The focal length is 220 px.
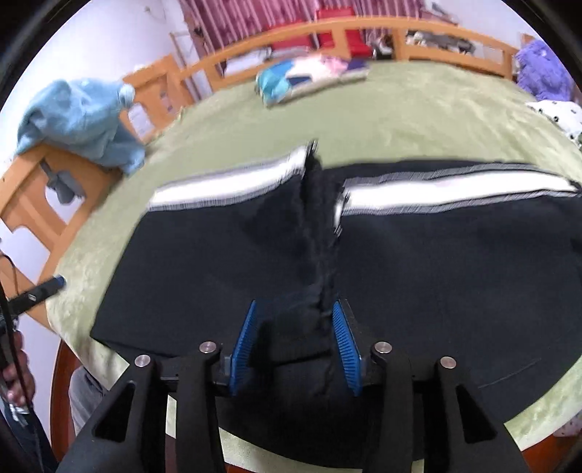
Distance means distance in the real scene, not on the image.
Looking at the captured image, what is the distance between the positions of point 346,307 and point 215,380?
69 mm

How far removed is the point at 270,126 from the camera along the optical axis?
1.440 feet

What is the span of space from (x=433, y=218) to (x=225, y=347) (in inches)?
7.52

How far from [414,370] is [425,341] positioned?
2.97 inches

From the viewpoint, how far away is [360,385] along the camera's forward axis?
6.4 centimetres

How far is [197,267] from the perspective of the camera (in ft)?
0.684

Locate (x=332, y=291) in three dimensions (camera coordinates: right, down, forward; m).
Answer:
(0.027, 0.033, 0.162)

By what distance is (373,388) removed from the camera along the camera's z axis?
0.063m

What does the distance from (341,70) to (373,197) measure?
573mm

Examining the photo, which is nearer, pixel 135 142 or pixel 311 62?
pixel 311 62

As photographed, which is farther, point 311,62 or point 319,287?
point 311,62

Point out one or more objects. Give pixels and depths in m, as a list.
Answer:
- bunched leg cuffs (317,255): 0.178 m

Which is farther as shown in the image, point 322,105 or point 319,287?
point 322,105

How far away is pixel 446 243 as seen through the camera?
0.514ft

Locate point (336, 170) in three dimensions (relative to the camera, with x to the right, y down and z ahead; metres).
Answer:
(0.048, -0.091, 0.250)

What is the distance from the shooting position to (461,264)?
0.141 m

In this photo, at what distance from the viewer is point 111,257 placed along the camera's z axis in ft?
1.011

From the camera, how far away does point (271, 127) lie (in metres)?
0.430
